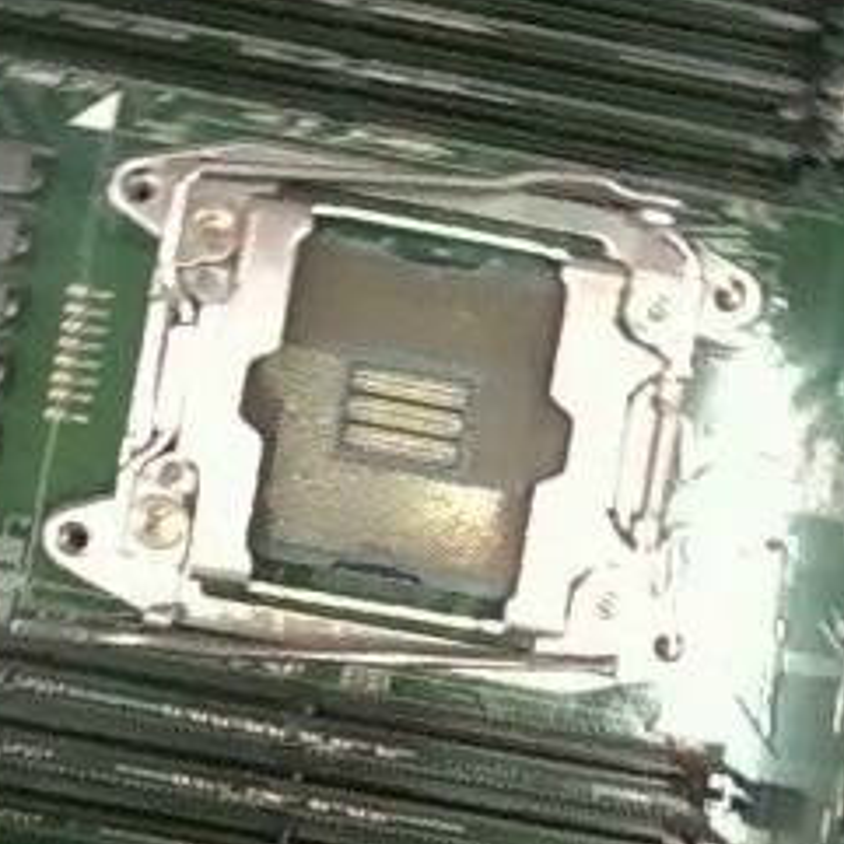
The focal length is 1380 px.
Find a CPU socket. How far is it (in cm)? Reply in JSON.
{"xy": [404, 432], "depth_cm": 21.4}
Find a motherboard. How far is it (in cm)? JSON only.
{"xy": [169, 372], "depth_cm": 21.2}
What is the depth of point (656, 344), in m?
0.212
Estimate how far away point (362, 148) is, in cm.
21.7
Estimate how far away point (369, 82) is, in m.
0.214
